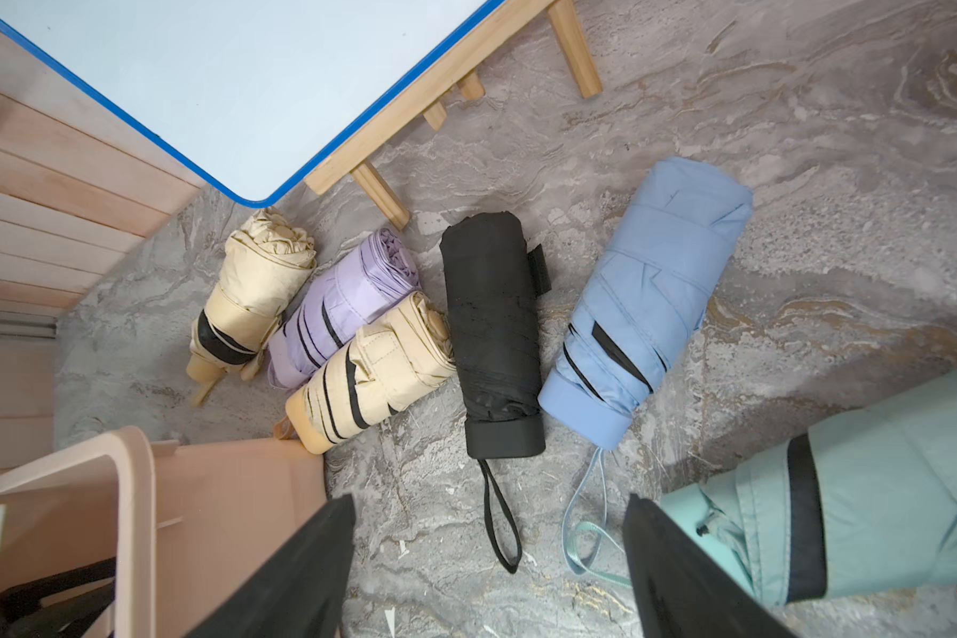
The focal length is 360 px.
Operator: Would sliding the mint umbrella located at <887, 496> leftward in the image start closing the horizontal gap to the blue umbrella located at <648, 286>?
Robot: yes
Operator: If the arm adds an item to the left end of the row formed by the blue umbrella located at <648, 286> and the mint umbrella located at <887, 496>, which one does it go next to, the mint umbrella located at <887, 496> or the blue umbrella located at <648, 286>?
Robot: the blue umbrella
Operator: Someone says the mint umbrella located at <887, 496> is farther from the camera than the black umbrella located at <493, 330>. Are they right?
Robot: no
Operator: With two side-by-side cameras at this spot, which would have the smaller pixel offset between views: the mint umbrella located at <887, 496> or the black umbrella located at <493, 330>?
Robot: the black umbrella
